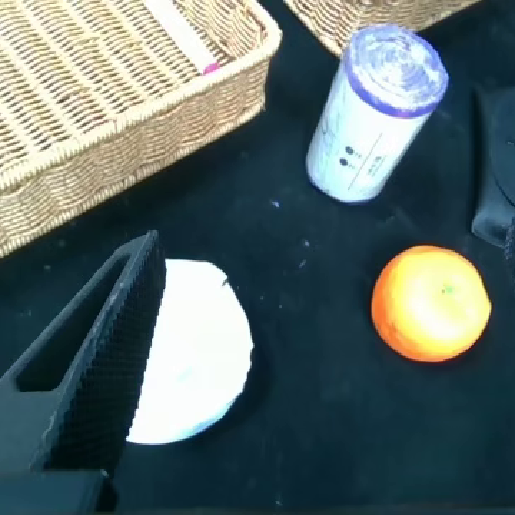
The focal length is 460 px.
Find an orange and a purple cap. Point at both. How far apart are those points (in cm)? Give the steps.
Orange: pixel (431, 302), depth ≈ 28.2 cm
Purple cap: pixel (394, 65), depth ≈ 26.6 cm
Offset in the image plane ≈ 14.1 cm
Depth offset = 28.2 − 26.6 = 1.6 cm
Straight-line distance = √(offset in the image plane² + depth offset²) = √(14.1² + 1.6²) = 14.2 cm
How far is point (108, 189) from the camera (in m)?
0.308
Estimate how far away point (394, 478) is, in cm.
27.9
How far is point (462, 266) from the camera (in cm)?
29.5
